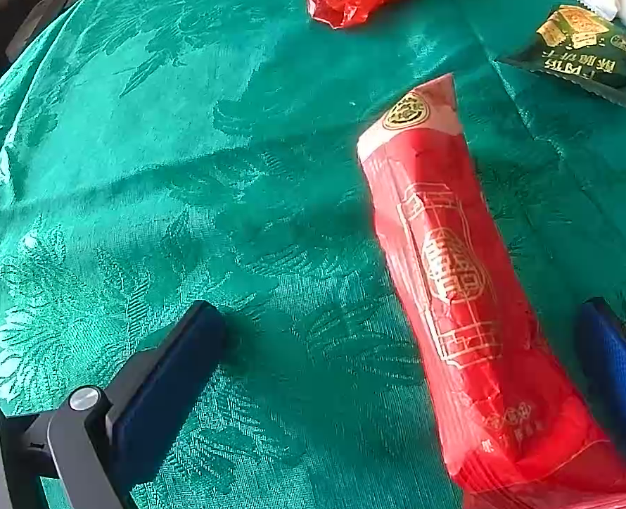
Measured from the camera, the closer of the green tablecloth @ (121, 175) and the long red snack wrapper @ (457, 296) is the long red snack wrapper.
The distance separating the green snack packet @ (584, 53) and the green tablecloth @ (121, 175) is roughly nineteen centimetres.
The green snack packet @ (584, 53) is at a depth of thirteen centimetres.
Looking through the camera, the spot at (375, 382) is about eleven centimetres away.
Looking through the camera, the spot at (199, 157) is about fifteen centimetres away.
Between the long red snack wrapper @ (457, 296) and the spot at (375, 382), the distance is three centimetres.
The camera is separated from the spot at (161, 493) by ten centimetres.
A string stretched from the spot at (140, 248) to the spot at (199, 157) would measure four centimetres.
